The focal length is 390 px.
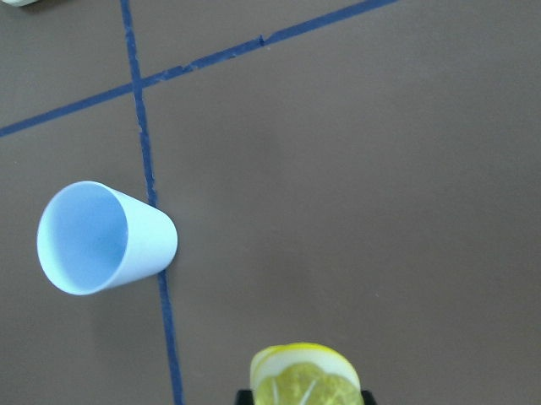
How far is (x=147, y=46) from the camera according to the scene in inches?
14.89

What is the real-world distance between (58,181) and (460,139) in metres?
0.363

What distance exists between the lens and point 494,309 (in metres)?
0.268

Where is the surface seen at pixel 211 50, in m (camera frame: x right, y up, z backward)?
(-0.055, 0.139, -0.358)

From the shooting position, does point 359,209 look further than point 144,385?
No

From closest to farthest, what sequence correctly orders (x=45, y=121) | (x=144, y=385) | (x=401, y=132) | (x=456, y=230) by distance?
(x=456, y=230)
(x=401, y=132)
(x=144, y=385)
(x=45, y=121)

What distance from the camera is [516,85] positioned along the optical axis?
284 mm

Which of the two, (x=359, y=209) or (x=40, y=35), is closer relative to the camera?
(x=359, y=209)

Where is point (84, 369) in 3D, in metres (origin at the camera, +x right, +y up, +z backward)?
(-0.166, -0.150, -0.346)

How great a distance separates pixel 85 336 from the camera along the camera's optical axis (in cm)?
35.0

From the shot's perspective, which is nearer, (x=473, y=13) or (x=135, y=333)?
(x=473, y=13)

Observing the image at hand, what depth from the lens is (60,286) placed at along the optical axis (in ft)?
0.887

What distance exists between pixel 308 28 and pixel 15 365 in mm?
409

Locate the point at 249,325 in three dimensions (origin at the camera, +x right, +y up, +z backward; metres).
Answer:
(-0.017, -0.099, -0.312)

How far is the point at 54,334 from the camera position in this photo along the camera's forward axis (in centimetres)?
35.9

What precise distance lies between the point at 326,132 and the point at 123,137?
0.631ft

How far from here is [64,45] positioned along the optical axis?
407mm

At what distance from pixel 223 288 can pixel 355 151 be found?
154mm

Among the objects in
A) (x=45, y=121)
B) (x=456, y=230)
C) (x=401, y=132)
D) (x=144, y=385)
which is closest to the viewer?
(x=456, y=230)

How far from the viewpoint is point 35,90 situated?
409 millimetres

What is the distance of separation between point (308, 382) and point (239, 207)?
0.209 metres

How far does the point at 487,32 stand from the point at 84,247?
0.355 meters

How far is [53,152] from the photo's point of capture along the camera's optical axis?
39.1 centimetres
